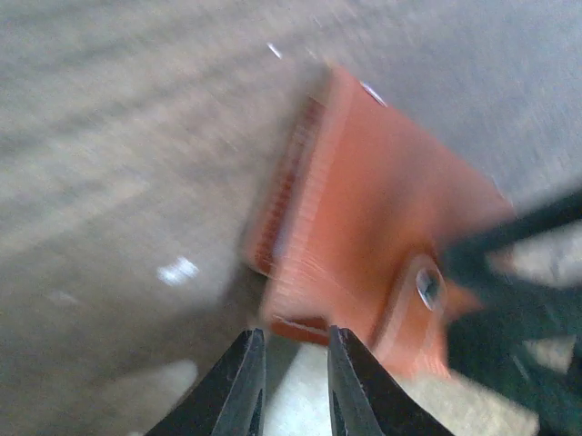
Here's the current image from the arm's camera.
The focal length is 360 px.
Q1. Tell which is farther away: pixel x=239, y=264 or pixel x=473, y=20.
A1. Pixel x=473, y=20

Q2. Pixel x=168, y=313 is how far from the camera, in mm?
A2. About 89 millimetres

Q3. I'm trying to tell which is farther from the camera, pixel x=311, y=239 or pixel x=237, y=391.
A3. Pixel x=311, y=239

